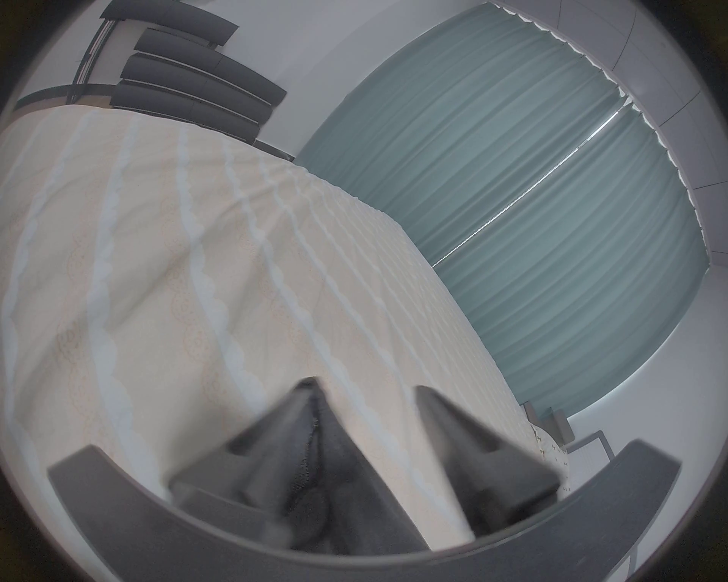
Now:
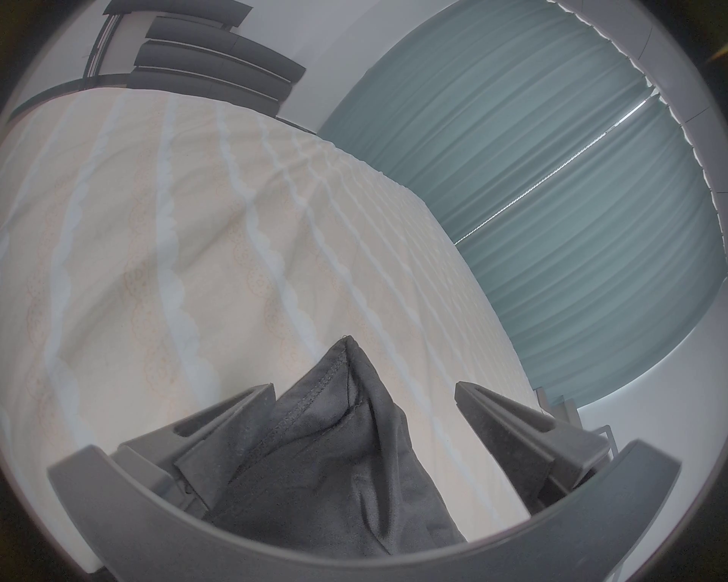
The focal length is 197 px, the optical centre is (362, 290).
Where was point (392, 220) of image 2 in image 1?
[365, 248]
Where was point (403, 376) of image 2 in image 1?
[375, 431]
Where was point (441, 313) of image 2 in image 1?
[420, 347]
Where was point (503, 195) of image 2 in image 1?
[479, 215]
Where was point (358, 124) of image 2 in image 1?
[337, 148]
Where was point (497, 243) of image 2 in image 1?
[475, 263]
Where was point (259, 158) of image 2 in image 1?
[216, 187]
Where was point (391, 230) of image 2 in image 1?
[364, 260]
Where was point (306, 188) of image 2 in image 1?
[266, 220]
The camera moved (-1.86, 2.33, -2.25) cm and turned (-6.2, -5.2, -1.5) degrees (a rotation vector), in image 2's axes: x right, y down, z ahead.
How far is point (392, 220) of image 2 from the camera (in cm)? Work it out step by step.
Match in image 1: (365, 248)
Lens distortion: small
Corrected for the turn = (365, 248) rotated by (6.2, 5.2, 1.5) degrees = (385, 225)
Shift in x = 385 - 392 = -7 px, too small to triangulate
Estimated depth ≈ 41.8 cm
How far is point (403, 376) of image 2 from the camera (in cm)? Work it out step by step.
Match in image 1: (375, 431)
Lens distortion: too large to triangulate
Estimated depth ≈ 18.7 cm
